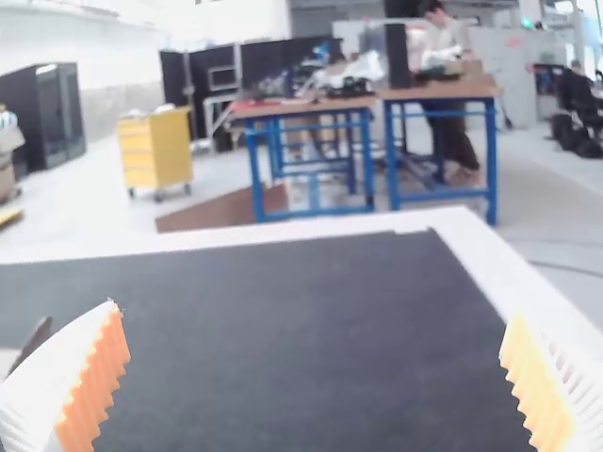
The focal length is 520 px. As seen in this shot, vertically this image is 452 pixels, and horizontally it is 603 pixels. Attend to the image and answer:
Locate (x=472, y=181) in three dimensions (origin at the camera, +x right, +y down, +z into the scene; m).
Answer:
(1.358, -0.466, 4.112)

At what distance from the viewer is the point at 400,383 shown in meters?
0.512

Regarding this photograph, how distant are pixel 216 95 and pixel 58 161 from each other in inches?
101.16

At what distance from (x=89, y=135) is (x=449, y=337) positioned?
7865 millimetres

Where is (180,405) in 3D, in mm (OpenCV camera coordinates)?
(-133, 175, 501)

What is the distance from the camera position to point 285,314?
2.273ft

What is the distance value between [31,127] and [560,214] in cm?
663.8

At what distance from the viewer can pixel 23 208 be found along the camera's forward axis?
521.1 cm

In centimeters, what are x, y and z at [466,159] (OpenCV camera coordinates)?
(140.8, -69.4, 440.8)

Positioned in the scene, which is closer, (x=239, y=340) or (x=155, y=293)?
(x=239, y=340)

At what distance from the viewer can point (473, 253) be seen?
865 millimetres

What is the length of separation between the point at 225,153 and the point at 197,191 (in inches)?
92.15

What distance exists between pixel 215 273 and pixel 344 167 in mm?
3762

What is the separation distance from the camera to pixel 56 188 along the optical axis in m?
6.132

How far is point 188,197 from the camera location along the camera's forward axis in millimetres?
4732

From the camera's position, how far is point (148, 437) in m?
0.448

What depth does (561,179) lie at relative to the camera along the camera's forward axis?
4546 millimetres

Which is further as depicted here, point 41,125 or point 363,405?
point 41,125

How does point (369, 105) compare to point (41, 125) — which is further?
point (41, 125)

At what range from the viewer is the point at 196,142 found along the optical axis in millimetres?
7455

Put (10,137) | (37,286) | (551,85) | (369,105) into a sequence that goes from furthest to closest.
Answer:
(551,85), (10,137), (369,105), (37,286)

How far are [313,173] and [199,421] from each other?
12.077 feet

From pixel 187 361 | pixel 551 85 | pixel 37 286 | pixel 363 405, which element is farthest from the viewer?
pixel 551 85
